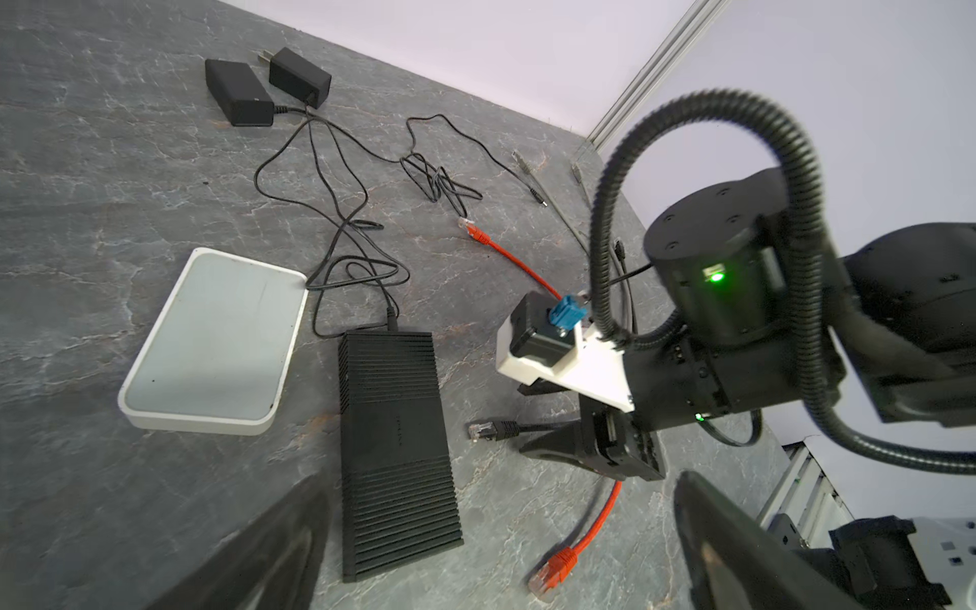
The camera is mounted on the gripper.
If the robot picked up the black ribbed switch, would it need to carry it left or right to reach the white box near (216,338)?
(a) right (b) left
b
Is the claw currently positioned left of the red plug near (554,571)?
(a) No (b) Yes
b
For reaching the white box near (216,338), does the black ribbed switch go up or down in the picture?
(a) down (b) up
b
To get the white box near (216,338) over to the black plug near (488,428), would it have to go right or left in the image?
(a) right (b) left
a
